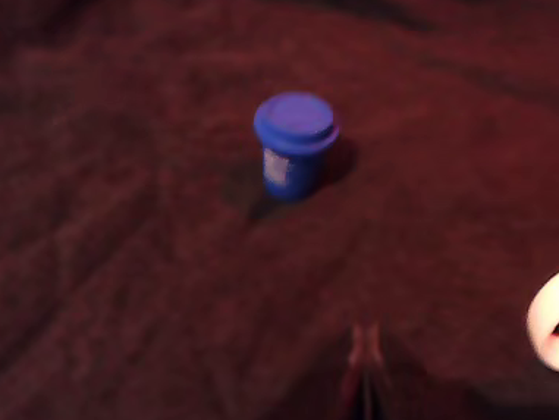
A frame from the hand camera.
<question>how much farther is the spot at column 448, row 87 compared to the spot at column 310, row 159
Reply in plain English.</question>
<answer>The spot at column 448, row 87 sits deeper in the scene than the spot at column 310, row 159, by 9.5cm.</answer>
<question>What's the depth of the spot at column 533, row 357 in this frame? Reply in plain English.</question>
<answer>From where the picture was taken, the spot at column 533, row 357 is about 25.1cm away.</answer>
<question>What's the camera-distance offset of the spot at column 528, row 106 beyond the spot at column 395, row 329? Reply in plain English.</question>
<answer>The depth gap between the spot at column 395, row 329 and the farther spot at column 528, row 106 is 11.2cm.</answer>
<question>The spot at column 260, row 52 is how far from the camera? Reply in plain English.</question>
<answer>The range from the camera to the spot at column 260, row 52 is 38.3cm.</answer>
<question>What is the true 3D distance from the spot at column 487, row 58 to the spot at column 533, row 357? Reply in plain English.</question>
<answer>Measured in 3D, the distance from the spot at column 487, row 58 to the spot at column 533, row 357 is 20.6cm.</answer>
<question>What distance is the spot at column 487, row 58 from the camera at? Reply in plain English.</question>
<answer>The spot at column 487, row 58 is at a depth of 39.0cm.</answer>
